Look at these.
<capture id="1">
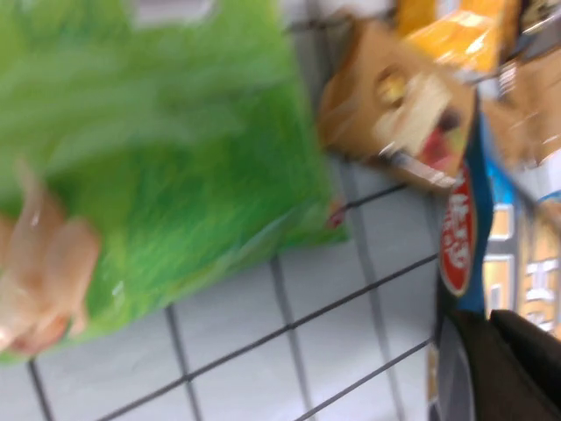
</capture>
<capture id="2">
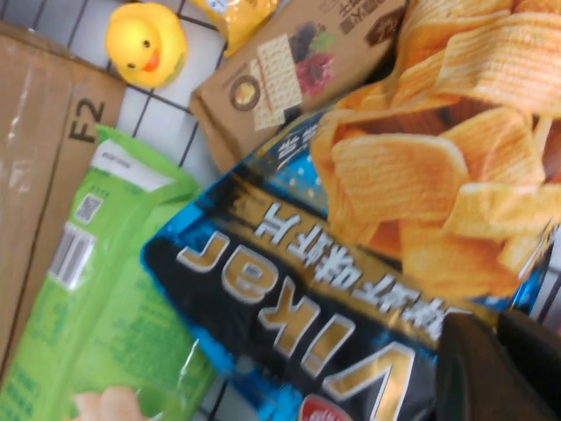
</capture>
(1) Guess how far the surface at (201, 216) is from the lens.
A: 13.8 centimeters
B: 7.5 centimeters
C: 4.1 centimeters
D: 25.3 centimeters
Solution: D
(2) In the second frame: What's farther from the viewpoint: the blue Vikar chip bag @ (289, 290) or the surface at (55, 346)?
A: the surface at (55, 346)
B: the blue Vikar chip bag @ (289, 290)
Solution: A
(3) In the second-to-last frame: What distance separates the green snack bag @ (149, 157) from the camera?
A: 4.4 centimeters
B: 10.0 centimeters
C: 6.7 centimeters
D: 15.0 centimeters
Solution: D
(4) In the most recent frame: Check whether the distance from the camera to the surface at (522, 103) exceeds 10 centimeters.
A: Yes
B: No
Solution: A
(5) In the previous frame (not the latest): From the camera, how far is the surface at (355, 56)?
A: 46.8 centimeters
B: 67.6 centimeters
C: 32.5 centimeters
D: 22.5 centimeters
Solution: D
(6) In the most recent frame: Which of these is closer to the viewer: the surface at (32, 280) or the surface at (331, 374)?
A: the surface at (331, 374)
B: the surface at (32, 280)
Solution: A
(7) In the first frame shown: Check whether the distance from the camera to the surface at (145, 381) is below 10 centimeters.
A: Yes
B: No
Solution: B
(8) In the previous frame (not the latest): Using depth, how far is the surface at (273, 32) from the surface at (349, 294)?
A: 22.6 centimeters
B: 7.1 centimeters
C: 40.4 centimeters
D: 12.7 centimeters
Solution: D
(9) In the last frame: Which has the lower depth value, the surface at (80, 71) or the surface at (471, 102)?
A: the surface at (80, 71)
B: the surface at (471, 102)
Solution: B
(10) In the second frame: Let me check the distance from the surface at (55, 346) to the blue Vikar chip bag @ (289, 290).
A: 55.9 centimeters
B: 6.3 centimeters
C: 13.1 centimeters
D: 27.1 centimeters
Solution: C
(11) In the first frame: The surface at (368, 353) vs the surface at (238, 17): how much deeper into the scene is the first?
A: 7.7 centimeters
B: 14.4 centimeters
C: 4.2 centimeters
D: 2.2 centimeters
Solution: A
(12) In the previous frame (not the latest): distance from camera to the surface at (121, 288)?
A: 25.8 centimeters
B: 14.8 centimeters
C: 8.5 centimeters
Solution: B
